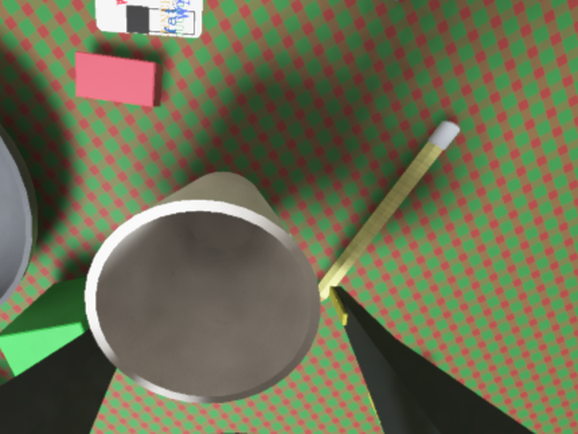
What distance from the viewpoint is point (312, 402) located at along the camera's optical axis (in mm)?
249

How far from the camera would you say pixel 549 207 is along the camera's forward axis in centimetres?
22.1

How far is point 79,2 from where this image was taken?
14.6cm

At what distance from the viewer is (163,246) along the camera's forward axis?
14.8cm

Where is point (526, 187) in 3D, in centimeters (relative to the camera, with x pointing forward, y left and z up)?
(21.5, -13.5, 1.8)

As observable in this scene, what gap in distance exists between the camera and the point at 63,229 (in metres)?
0.18

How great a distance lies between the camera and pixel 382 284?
0.733ft

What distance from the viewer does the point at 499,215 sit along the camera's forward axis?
0.22 metres

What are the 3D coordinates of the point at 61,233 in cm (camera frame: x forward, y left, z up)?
(18.1, 14.5, -1.0)

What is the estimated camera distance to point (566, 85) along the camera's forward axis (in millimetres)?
198
